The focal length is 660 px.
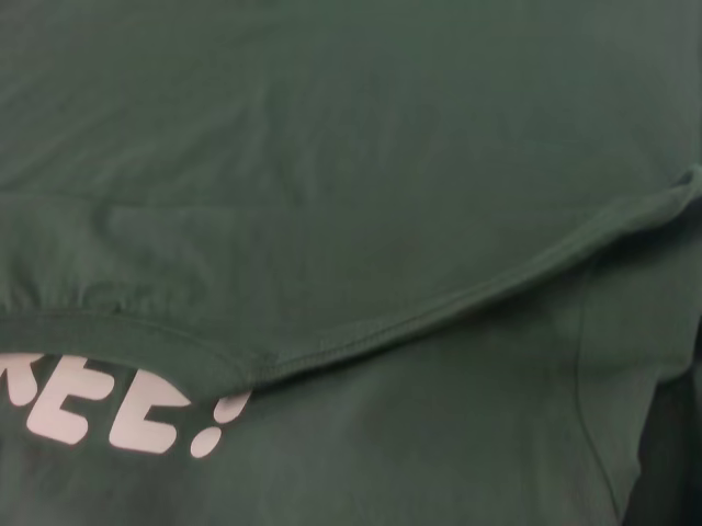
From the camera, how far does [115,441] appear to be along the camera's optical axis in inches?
10.33

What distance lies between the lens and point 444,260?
278mm

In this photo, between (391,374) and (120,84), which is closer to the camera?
(391,374)

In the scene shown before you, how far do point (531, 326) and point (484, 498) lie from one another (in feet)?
0.218

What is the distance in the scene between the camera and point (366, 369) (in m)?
0.255

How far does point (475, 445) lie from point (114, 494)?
13.4 cm

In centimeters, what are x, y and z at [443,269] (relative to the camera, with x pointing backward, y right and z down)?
(-27.5, 3.6, 0.2)

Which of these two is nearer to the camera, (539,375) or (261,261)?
(539,375)

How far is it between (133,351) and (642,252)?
21.1 centimetres

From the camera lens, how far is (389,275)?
0.280 meters

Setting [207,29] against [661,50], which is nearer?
[661,50]

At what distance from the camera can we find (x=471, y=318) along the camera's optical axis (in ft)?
0.840

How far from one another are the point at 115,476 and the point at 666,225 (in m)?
0.229

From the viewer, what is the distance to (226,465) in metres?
0.245

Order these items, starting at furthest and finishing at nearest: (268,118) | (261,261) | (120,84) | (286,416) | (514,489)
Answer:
(120,84), (268,118), (261,261), (286,416), (514,489)

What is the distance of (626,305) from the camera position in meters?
0.244

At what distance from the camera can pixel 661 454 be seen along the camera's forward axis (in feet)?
0.694

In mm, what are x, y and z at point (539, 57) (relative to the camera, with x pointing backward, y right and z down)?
(-344, 93, -107)

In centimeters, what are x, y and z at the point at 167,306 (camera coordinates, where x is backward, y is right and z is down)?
(-29.8, -8.5, 1.9)

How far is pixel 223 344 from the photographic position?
27.8 centimetres

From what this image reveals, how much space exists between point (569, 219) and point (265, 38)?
23.3 cm

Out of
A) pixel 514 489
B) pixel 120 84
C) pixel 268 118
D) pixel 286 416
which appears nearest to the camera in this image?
pixel 514 489
